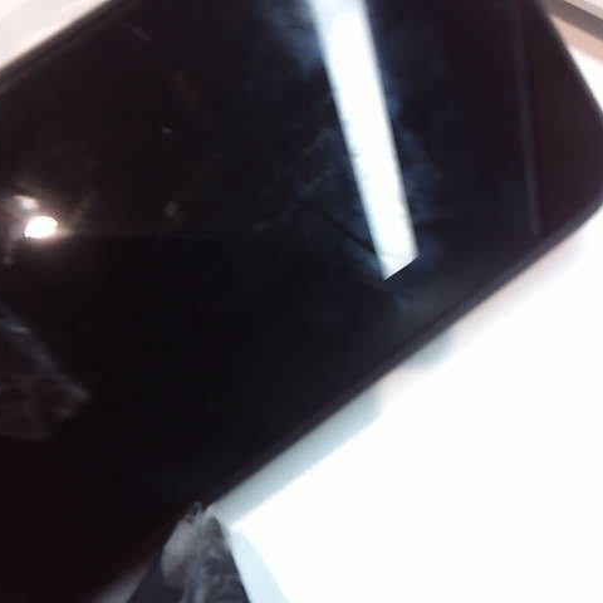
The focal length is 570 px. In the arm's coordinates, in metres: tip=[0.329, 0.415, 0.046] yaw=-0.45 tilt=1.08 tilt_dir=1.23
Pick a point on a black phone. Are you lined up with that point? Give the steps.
Black phone: at (121, 336)
Going straight down, the gripper lands at: (216, 533)
Error right in the image ≈ -0.013 m
Error up in the image ≈ 0.031 m
Image right, in the arm's axes = (cos(yaw), sin(yaw)) = (cos(-0.45), sin(-0.45)) = (0.900, -0.435)
Image up, in the arm's axes = (-sin(yaw), cos(yaw)) = (0.435, 0.900)
Move = error right × image right + error up × image up = -0.013 × (0.900, -0.435) + 0.031 × (0.435, 0.900) = (0.002, 0.034) m
Goal = tip + move = (0.329, 0.415) + (0.002, 0.034) = (0.331, 0.449) m
Distance to move = √(0.002² + 0.034²) = 0.034 m
Lined up (within 0.02 m)? 0.034 ≥ 0.02, so no
